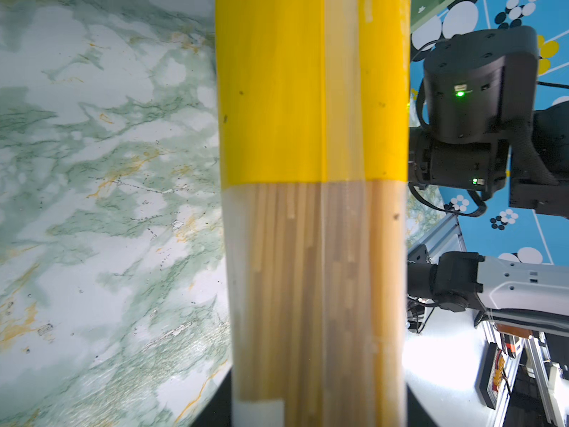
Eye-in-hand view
The spot at pixel [520, 213] is it farther from camera than the yellow-topped pasta package @ [314, 221]?
yes
distance from camera to the spot at pixel [121, 353], in mm?
247
How far away does the spot at pixel [148, 272] sit from the point where this was shot, in mm?
264
Which one is less deep in the scene, the spot at pixel [464, 100] or the spot at pixel [443, 355]?
spot at pixel [443, 355]
Measure the spot at pixel [121, 353] to the yellow-topped pasta package @ [314, 221], straight line. Measure in mm.
268
Which of these two is further from the camera: the spot at pixel [124, 67], the spot at pixel [447, 59]?
spot at pixel [124, 67]
What's the spatial distance between the spot at pixel [447, 59] and the spot at pixel [464, 100], in mm?
33
